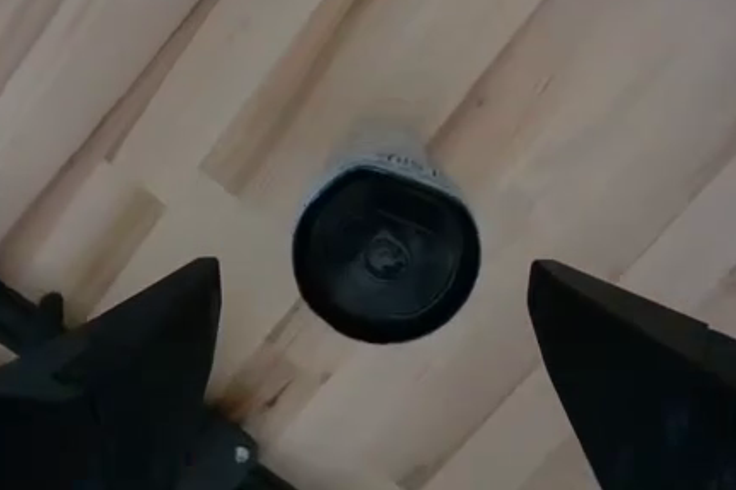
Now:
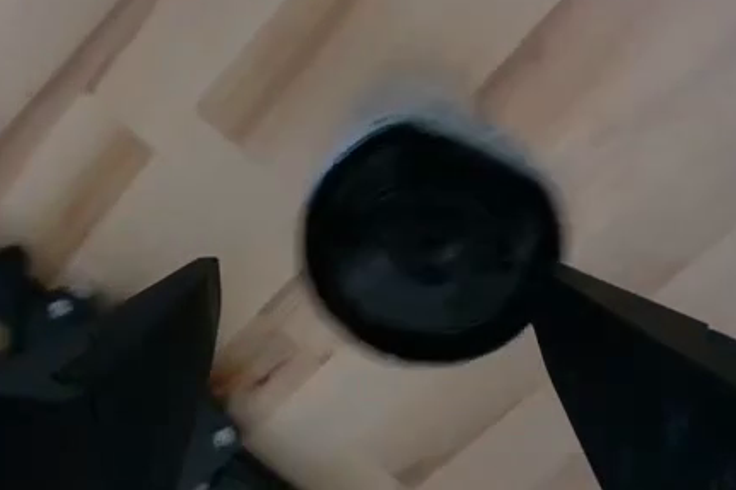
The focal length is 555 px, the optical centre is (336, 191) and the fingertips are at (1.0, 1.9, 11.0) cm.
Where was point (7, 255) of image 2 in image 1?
[46, 304]
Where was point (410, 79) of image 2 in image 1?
[374, 132]
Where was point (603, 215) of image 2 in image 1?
[543, 240]
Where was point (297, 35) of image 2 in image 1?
[280, 100]
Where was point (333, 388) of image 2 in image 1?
[335, 404]
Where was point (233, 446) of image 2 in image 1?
[248, 462]
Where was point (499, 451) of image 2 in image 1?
[486, 453]
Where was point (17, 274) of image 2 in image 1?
[56, 323]
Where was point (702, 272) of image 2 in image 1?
[642, 274]
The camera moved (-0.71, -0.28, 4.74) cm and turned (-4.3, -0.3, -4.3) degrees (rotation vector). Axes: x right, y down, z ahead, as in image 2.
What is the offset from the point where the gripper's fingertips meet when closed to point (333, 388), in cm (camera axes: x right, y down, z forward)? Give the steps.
Match in image 1: (335, 404)
Lens distortion: small
Corrected for the turn = (335, 404) rotated by (4.3, 0.3, 4.3) degrees = (324, 357)
Shift in y = 357 - 388 = -31 px
Pixels from centre = 357 - 191 = 166 px
Depth = (focal length * move down - pixels from centre * move ahead) / shift = (555 * (-0.28) - 166 * 4.74) / (-31) = (-155.4 - 786.84) / (-31) = -942.24 / (-31) = 30.4 cm
Right of the camera = (x - centre x) * depth / focal length = (333 - 336) * 30.4 / 555 = -0.2 cm
Down from the camera = (y - centre y) * depth / focal length = (388 - 191) * 30.4 / 555 = 10.8 cm
From the fingertips = (right, down, depth) - fingertips = (-0.2, 10.8, 30.4) - (1.0, 1.9, 11.0) = (-1.2, 8.9, 19.4) cm
Between the fingers? no
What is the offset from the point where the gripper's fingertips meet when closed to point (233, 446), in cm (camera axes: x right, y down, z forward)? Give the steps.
Match in image 1: (248, 462)
Lens distortion: small
Corrected for the turn = (248, 462) rotated by (4.3, 0.3, 4.3) degrees = (236, 405)
Shift in y = 405 - 446 = -41 px
Pixels from centre = 405 - 191 = 214 px
Depth = (focal length * move down - pixels from centre * move ahead) / shift = (555 * (-0.28) - 214 * 4.74) / (-41) = (-155.4 - 1014.36) / (-41) = -1169.76 / (-41) = 28.5 cm
Right of the camera = (x - centre x) * depth / focal length = (233 - 336) * 28.5 / 555 = -5.3 cm
Down from the camera = (y - centre y) * depth / focal length = (446 - 191) * 28.5 / 555 = 13.1 cm
From the fingertips = (right, down, depth) - fingertips = (-5.3, 13.1, 28.5) - (1.0, 1.9, 11.0) = (-6.3, 11.2, 17.5) cm
Between the fingers? no
